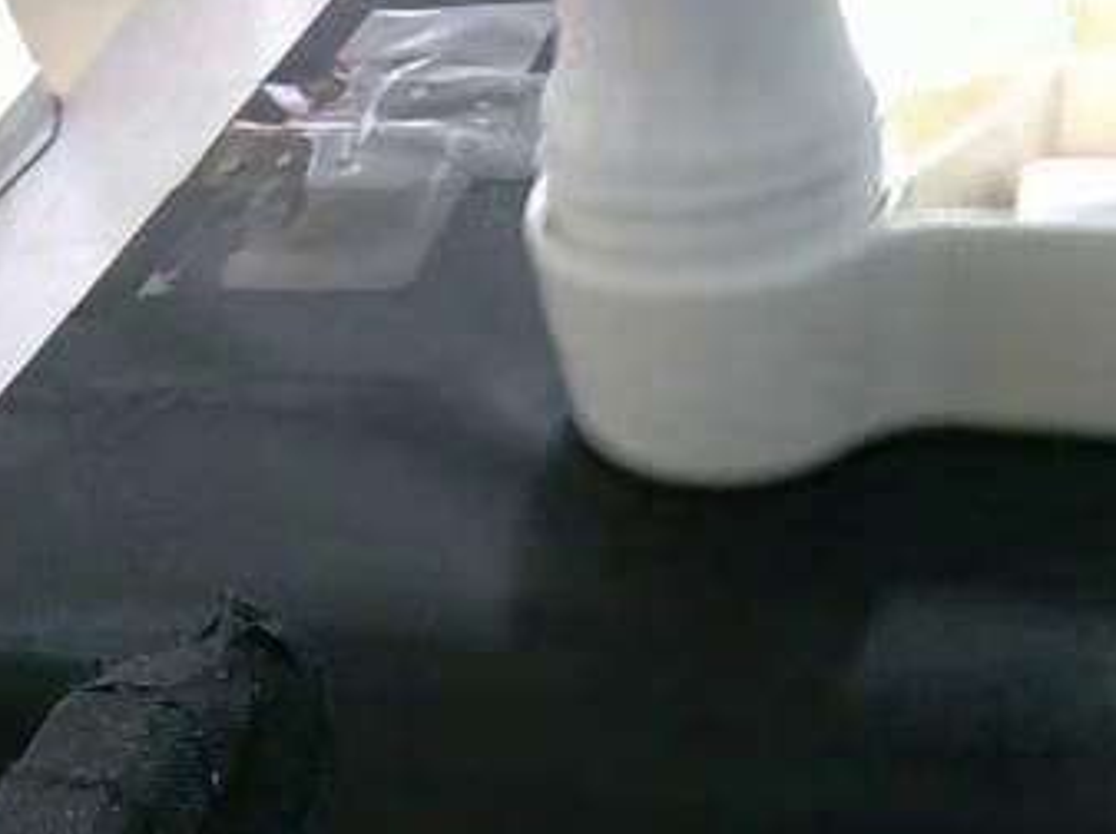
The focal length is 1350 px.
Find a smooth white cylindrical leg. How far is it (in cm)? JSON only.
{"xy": [707, 210], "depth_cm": 19.9}
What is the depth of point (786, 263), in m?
0.203
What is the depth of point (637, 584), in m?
0.205
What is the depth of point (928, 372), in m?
0.221
